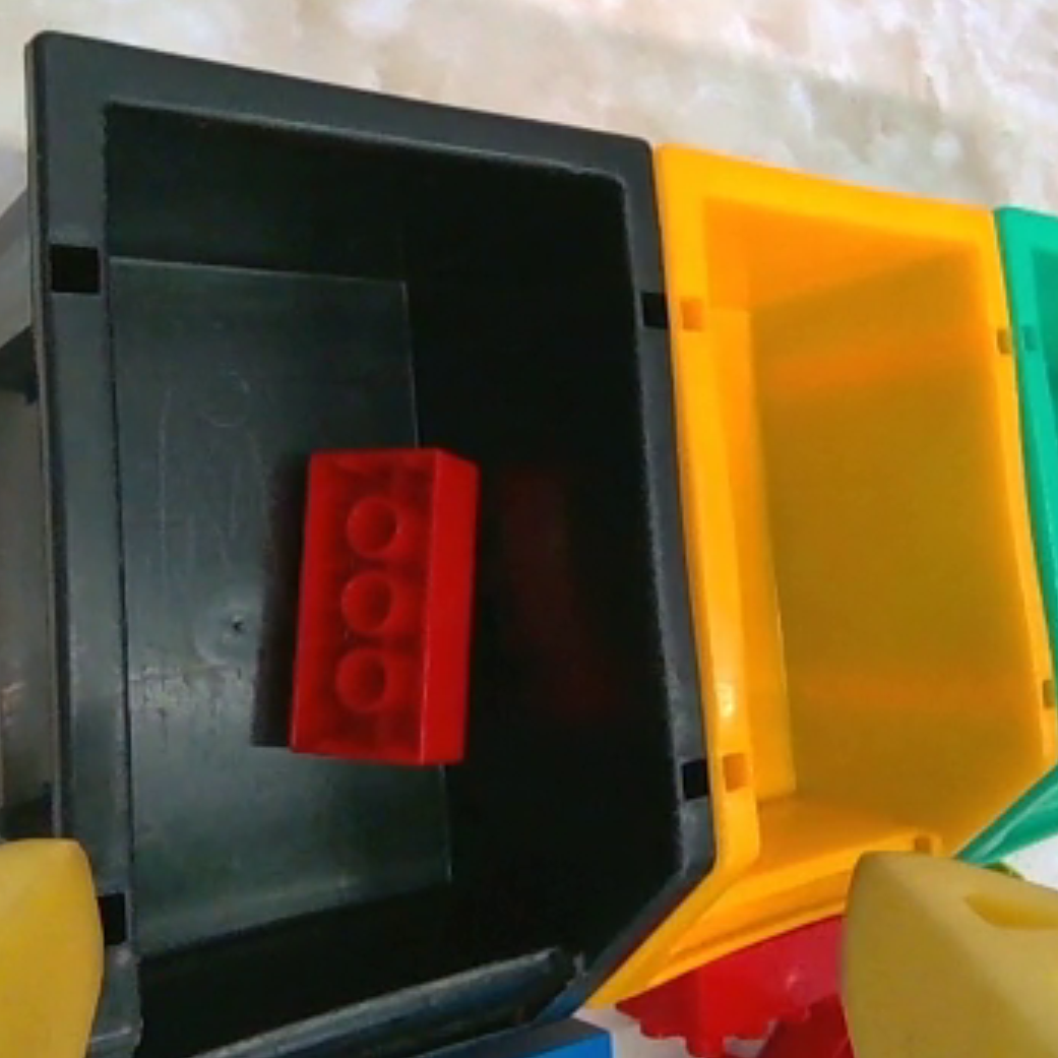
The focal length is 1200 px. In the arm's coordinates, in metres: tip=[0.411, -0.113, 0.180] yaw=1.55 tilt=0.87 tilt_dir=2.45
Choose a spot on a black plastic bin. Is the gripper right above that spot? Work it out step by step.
Black plastic bin: pixel (71, 492)
Spot straight below the gripper: (96, 816)
Offset right in the image ~ -0.007 m
Offset up in the image ~ 0.044 m
Image right, in the arm's axes = (cos(yaw), sin(yaw)) = (cos(1.55), sin(1.55)) = (0.021, 1.000)
Image up, in the arm's axes = (-sin(yaw), cos(yaw)) = (-1.000, 0.021)
Move = offset right * image right + offset up * image up = -0.007 * (0.021, 1.000) + 0.044 * (-1.000, 0.021) = (-0.044, -0.006) m
Target = tip + move = (0.411, -0.113) + (-0.044, -0.006) = (0.367, -0.119) m
Distance to move = sqrt((-0.044)**2 + (-0.006)**2) = 0.044 m
Lined up (within 0.02 m)? 0.044 >= 0.02, so no
